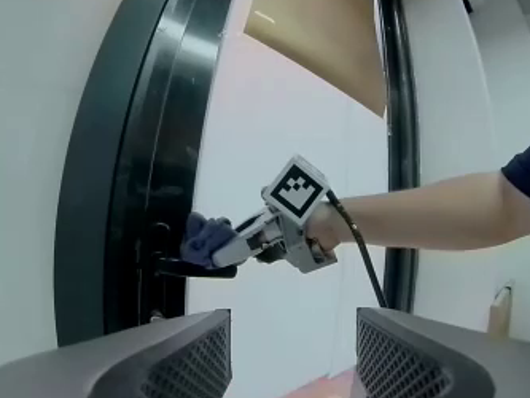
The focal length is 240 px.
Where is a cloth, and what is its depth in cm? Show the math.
Position in the image: (202, 234)
Edge pixels: (202, 265), (214, 218)
Size in the image = √((214 − 202)² + (265 − 218)²) = 49 px
Real size ≈ 6.9 cm
Depth = focal length × real size ÷ size in the image = 240 × 6.9 ÷ 49 = 33.8 cm
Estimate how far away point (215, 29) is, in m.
0.390
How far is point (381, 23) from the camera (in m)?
0.897
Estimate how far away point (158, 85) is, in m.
0.308
